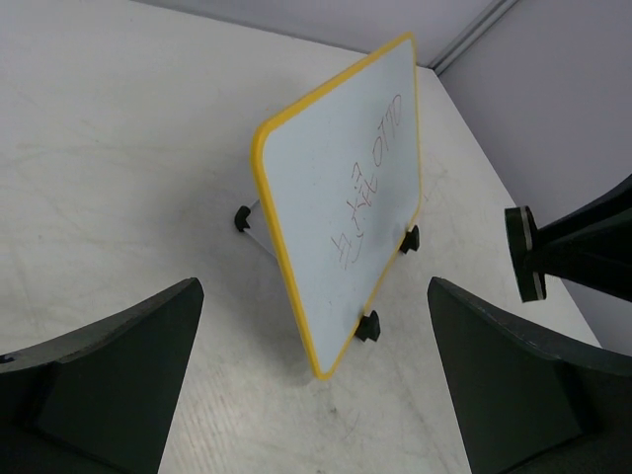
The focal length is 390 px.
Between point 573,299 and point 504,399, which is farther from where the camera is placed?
point 573,299

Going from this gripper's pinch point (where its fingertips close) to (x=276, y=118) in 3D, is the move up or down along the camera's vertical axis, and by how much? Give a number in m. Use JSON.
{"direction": "up", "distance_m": 0.086}

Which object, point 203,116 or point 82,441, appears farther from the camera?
point 203,116

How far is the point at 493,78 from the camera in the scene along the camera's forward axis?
79.7 cm

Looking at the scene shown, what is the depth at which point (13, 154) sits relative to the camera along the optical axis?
277 millimetres

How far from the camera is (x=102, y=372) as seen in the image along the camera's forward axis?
0.082 meters

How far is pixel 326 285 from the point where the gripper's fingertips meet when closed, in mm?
145

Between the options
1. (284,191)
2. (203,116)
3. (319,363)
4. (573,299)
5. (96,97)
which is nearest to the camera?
(284,191)

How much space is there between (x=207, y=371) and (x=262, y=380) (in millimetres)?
45

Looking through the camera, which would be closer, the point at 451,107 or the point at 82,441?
the point at 82,441

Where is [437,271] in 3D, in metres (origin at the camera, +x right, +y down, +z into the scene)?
(0.157, 0.037, 0.511)

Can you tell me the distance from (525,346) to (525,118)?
82.4cm

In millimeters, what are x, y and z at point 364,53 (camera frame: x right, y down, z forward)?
(81, -333, 678)

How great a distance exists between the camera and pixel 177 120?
14.72 inches

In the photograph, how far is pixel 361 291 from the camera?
36.0 cm

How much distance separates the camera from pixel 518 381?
8.4 cm

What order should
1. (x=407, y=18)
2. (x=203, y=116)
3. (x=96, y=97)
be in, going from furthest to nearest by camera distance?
(x=407, y=18) > (x=203, y=116) > (x=96, y=97)

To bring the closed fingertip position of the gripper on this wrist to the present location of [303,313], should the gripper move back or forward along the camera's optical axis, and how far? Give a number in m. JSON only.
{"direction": "forward", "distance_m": 0.116}

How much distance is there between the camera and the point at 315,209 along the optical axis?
0.265 m

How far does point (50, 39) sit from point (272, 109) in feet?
0.722

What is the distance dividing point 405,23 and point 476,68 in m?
0.242

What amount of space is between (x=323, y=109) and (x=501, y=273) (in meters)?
0.471

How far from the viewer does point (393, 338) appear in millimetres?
411

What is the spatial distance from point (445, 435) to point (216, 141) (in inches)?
14.93

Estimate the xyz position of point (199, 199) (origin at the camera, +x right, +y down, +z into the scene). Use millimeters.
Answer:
(-108, -39, 350)

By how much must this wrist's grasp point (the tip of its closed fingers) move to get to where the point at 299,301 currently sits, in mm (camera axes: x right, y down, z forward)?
(-11, 22, 110)

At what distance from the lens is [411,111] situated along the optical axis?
433 millimetres
